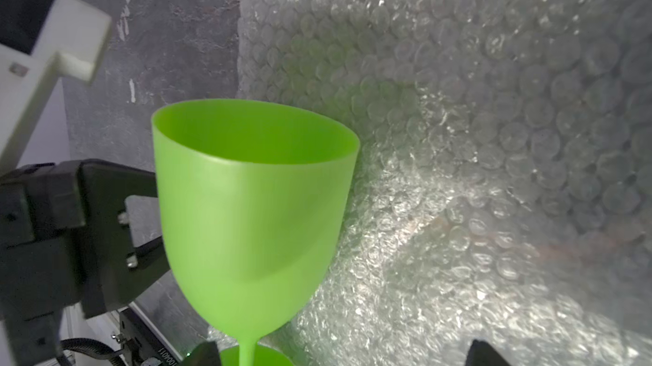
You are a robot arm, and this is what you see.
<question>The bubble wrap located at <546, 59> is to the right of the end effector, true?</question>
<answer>Yes.</answer>
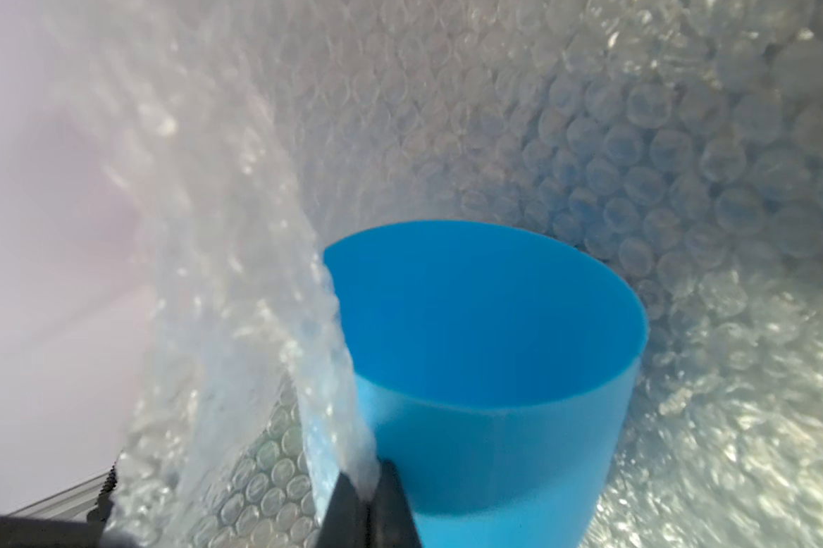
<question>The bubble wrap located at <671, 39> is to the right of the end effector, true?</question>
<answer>Yes.</answer>
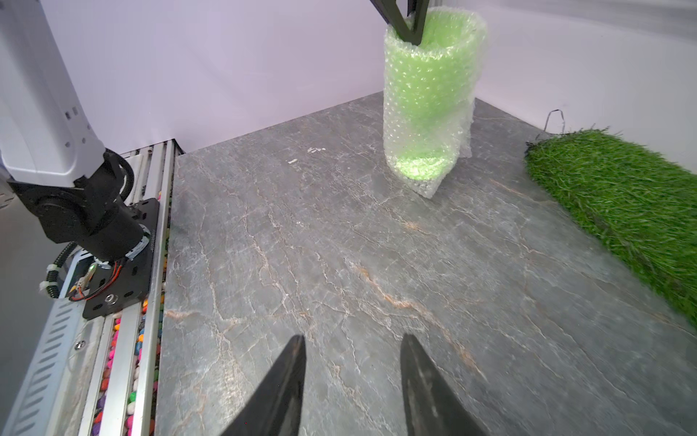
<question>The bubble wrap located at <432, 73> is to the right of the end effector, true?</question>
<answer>Yes.</answer>
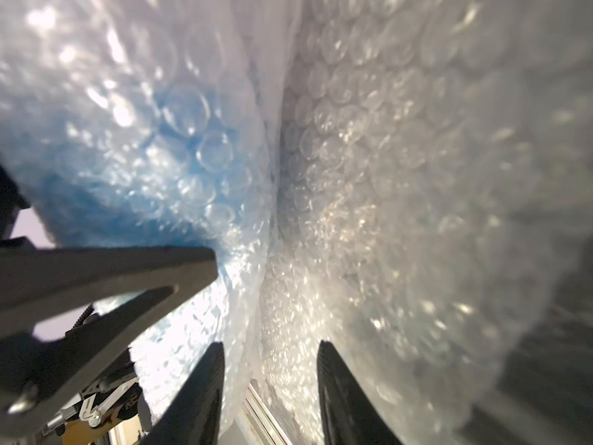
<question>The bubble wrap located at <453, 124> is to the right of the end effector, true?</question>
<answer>Yes.</answer>
